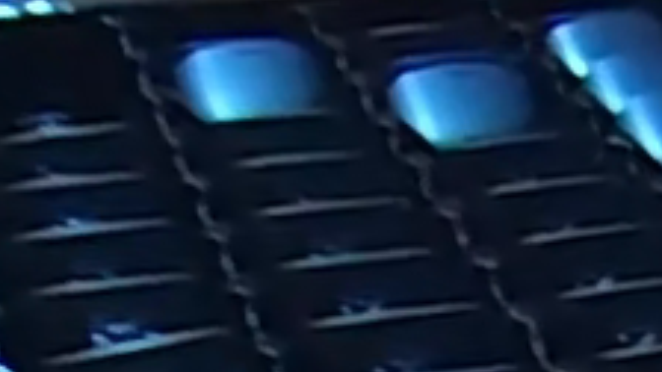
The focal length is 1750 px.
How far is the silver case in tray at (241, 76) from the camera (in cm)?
61.3
